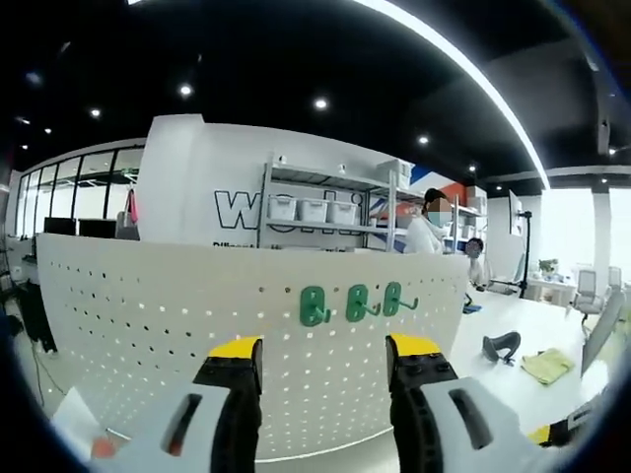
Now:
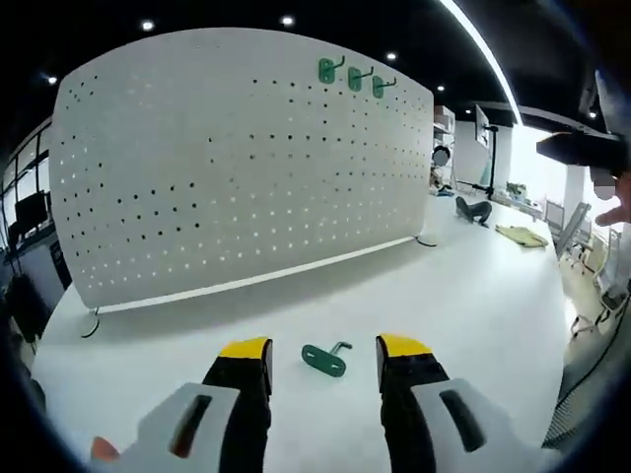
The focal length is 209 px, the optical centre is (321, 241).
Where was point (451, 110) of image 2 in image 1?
[482, 189]
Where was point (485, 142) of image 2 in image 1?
[519, 231]
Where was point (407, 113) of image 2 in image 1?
[430, 313]
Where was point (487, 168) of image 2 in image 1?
[521, 262]
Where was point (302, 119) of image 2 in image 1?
[278, 376]
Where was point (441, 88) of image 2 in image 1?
[472, 168]
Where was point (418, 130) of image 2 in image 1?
[442, 323]
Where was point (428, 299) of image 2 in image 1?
out of view
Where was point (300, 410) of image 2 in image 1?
out of view
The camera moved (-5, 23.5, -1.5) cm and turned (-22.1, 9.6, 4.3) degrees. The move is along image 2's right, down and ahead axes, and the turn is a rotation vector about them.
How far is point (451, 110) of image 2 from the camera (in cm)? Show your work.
In image 1: (482, 189)
Lens distortion: too large to triangulate
Depth by eye ≈ 368.1 cm
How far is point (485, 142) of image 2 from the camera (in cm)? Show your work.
In image 1: (519, 231)
Lens distortion: too large to triangulate
Depth by eye ≈ 140.3 cm
